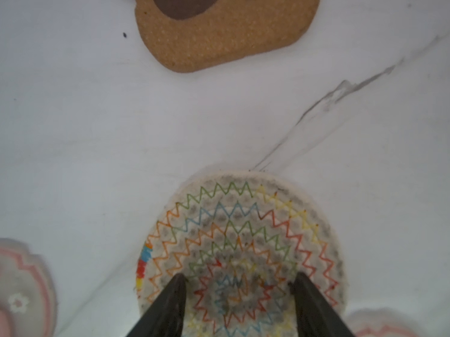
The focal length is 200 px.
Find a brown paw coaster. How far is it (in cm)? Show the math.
Pixel: (196, 34)
Edge pixels: (141, 36), (300, 36)
Span in pixels = 300 - 141 = 159 px
Actual span ~ 7.8 cm
Depth = focal length * actual span / span in pixels = 200 * 7.8 / 159 = 9.8 cm
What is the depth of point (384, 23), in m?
0.101
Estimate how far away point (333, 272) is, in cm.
10.1
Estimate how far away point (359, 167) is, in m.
0.102
